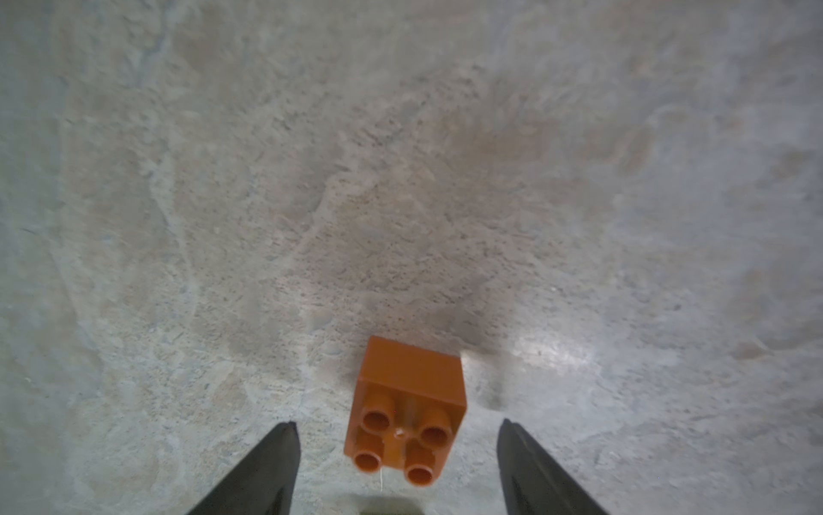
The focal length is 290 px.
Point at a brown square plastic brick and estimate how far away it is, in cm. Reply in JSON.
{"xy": [412, 388], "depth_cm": 7.9}
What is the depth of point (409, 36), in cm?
6.1
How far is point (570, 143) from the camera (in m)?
0.07
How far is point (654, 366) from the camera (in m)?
0.09
